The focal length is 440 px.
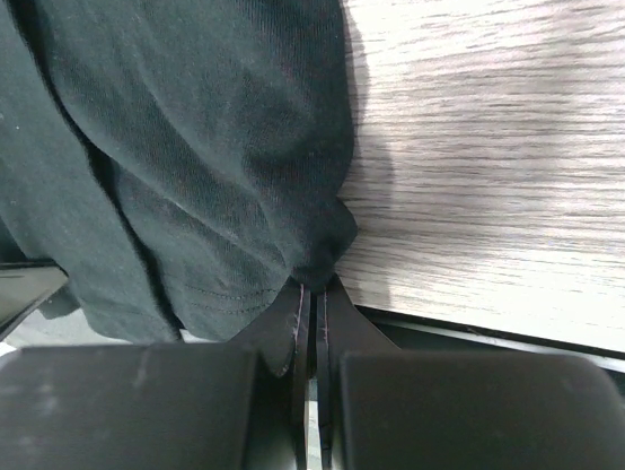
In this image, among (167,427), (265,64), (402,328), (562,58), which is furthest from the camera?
(402,328)

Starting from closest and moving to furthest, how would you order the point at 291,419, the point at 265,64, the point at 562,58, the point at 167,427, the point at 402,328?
the point at 167,427 → the point at 291,419 → the point at 562,58 → the point at 265,64 → the point at 402,328

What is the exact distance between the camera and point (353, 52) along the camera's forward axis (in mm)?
102

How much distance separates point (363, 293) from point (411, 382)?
11.4 cm

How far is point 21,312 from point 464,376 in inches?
10.31

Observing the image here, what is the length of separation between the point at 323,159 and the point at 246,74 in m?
0.030

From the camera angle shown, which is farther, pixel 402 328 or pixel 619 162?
pixel 402 328

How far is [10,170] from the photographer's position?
20.8cm

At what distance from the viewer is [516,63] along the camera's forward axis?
0.286ft

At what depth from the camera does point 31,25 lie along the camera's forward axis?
14.4 cm

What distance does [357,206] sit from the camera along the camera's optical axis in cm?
12.7

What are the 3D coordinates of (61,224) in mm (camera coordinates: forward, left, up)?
(212, 119, 5)

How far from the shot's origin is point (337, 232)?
128 mm

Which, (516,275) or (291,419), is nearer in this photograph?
(291,419)

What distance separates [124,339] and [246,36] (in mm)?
200

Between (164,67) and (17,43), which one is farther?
(17,43)

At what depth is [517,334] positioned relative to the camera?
0.412 ft

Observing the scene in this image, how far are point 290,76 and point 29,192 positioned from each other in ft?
0.548

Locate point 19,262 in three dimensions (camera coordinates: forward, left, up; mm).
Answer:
(235, 154, -15)

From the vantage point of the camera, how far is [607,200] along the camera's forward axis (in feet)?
0.305

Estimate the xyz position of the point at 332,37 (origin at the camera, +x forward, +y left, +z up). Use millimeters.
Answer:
(102, -5, 46)

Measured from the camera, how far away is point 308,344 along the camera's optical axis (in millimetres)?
88

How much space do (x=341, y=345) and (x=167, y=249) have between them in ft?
0.388
